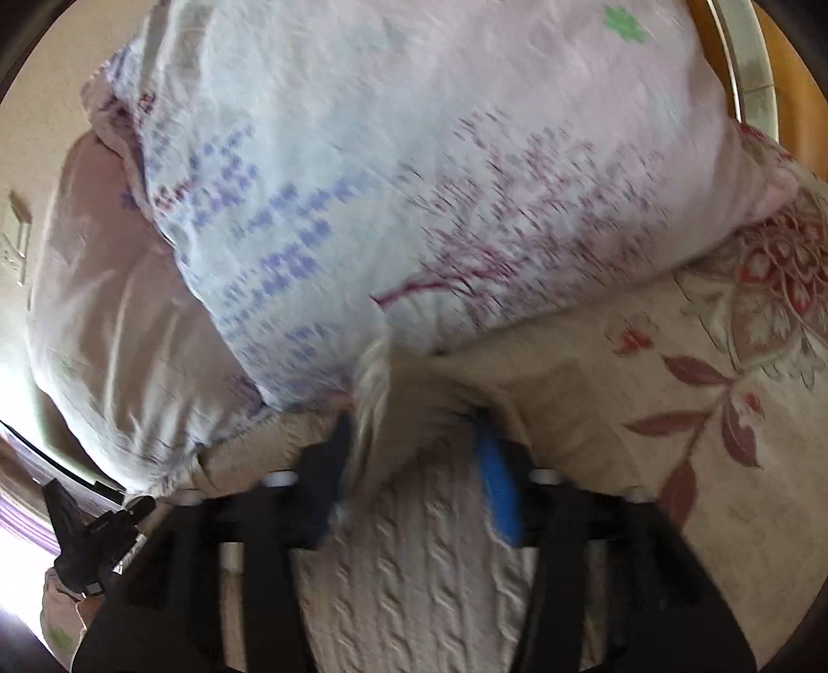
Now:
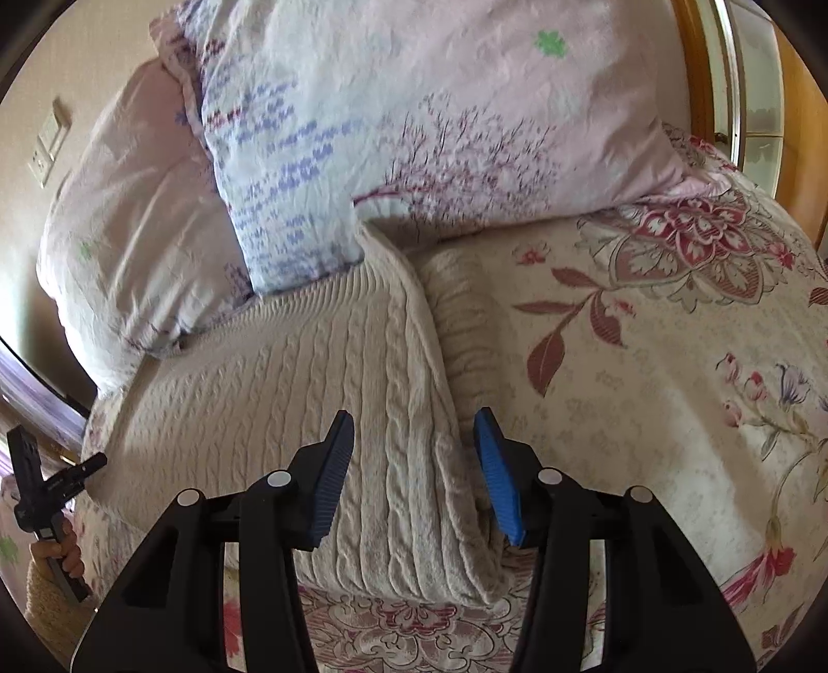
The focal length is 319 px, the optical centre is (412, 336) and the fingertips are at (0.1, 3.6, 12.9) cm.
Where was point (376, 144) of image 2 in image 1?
[397, 209]
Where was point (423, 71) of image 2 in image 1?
[452, 74]
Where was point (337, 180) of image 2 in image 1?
[345, 273]
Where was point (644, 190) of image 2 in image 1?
[740, 218]
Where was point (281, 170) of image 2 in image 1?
[260, 264]
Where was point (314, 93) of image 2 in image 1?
[281, 137]
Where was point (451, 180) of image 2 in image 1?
[525, 254]
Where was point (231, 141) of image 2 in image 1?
[187, 226]
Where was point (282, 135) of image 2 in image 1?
[249, 211]
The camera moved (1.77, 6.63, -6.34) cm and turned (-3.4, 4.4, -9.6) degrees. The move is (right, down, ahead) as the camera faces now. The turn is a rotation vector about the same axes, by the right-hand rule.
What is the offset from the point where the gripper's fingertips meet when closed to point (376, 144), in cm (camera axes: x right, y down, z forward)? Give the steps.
In image 1: (397, 209)
Lens distortion: too large to triangulate
Estimated depth ~ 17.9 cm
Right of the camera ~ -2.3 cm
Down from the camera ~ -12.4 cm
From the fingertips = (right, down, depth) - fingertips = (-2.3, -12.4, 17.9) - (0.1, 3.6, 12.9) = (-2.4, -16.0, 5.0) cm
Would closing now pinch that exact spot? no
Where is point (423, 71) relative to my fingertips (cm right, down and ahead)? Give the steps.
In image 1: (452, 74)
Lens distortion: too large to triangulate
Estimated depth ~ 14.7 cm
Right of the camera ~ 0.6 cm
Down from the camera ~ -16.4 cm
From the fingertips = (right, down, depth) - fingertips = (0.6, -16.4, 14.7) - (0.1, 3.6, 12.9) = (0.5, -20.0, 1.8) cm
Would closing now pinch that exact spot? no
